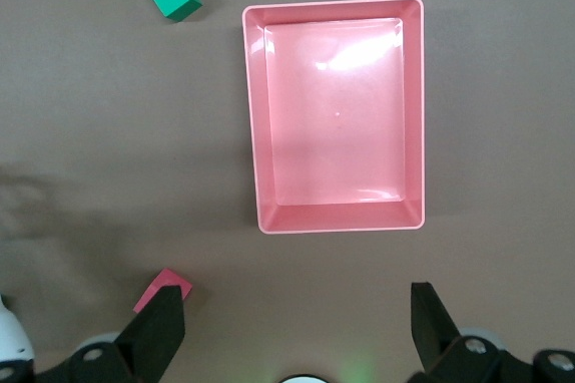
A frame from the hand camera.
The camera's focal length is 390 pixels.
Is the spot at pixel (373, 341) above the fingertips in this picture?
No.

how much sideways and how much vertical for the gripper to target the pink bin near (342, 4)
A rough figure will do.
Move the gripper 40 millimetres right and 210 millimetres up.

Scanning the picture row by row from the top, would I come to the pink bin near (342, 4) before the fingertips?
Yes.

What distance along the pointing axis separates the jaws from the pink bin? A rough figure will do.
383 millimetres forward.

